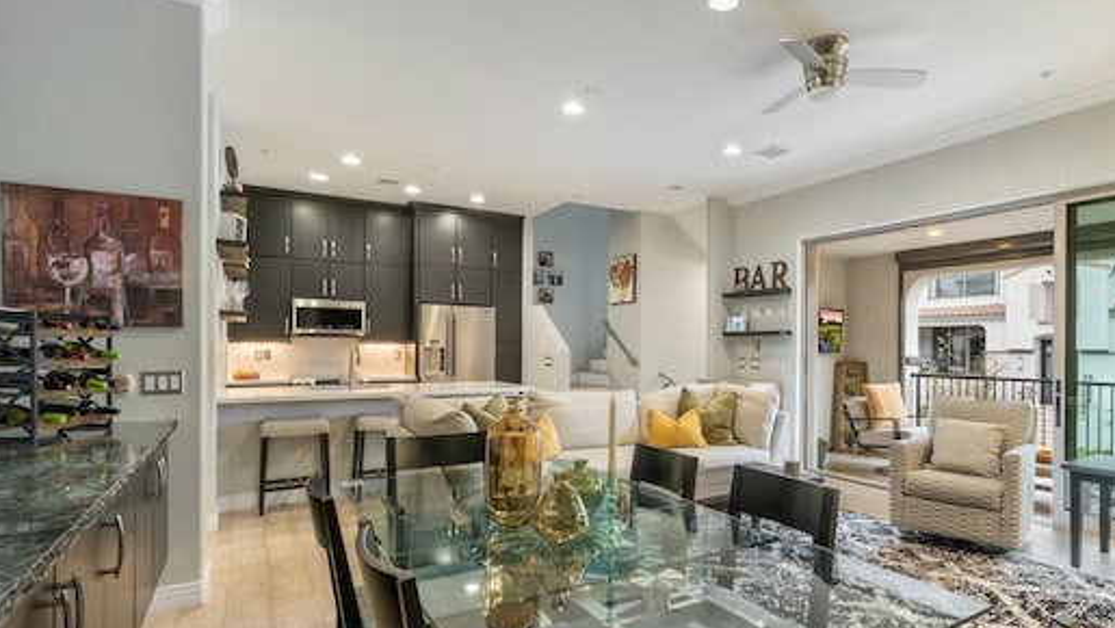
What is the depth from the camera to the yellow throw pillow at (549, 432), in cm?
412.1
